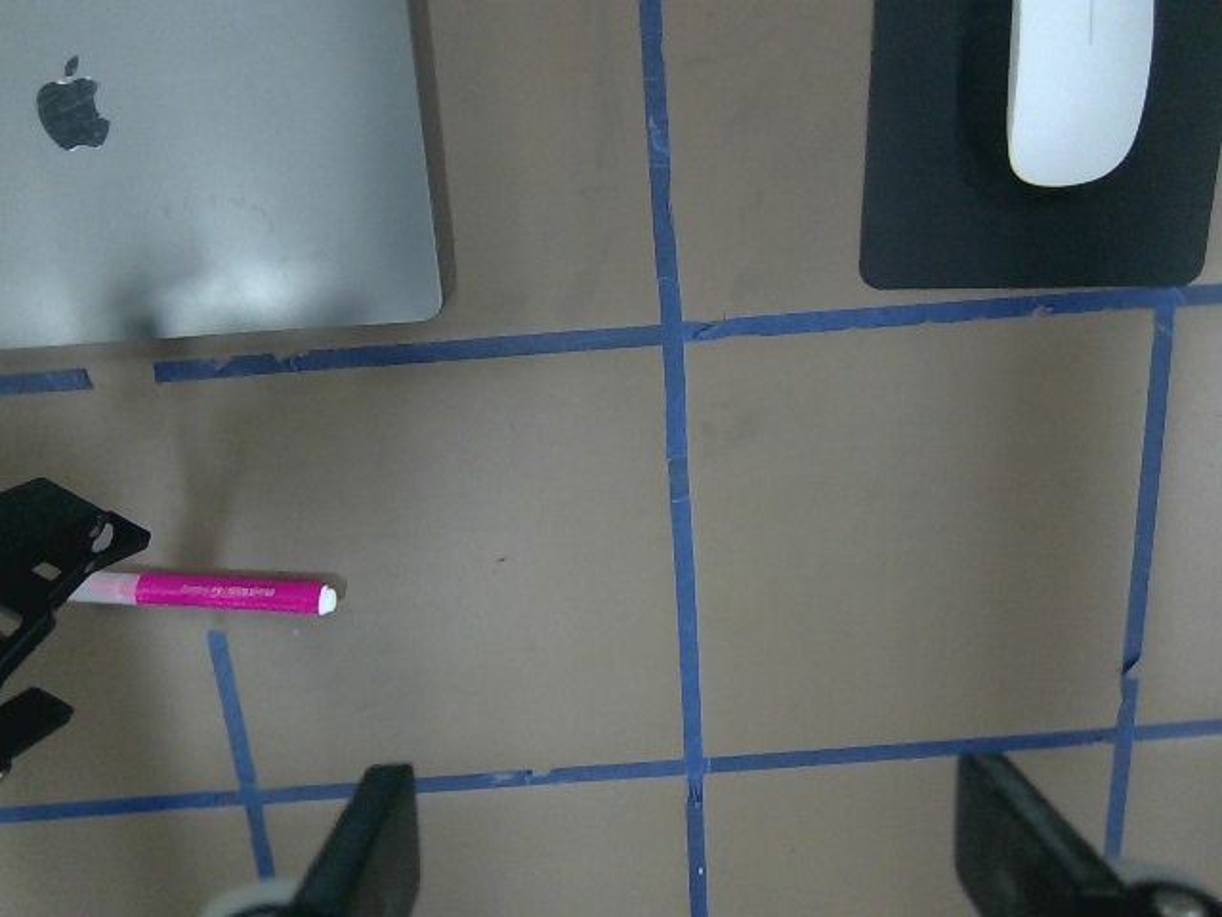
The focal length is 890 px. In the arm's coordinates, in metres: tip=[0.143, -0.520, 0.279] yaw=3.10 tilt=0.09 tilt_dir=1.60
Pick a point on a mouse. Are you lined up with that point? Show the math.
Mouse: pixel (1079, 52)
Spot straight below the gripper: (635, 457)
Error right in the picture ≈ 0.190 m
Error up in the picture ≈ 0.176 m
Picture right, in the arm's axes = (cos(yaw), sin(yaw)) = (cos(3.10), sin(3.10)) = (-0.999, 0.042)
Picture up, in the arm's axes = (-sin(yaw), cos(yaw)) = (-0.042, -0.999)
Move = error right · picture right + error up · picture up = 0.190 · (-0.999, 0.042) + 0.176 · (-0.042, -0.999) = (-0.197, -0.168) m
Target = tip + move = (0.143, -0.520) + (-0.197, -0.168) = (-0.054, -0.688) m
Distance to move = √((-0.197)² + (-0.168)²) = 0.259 m
Lined up (within 0.02 m)? 0.259 ≥ 0.02, so no
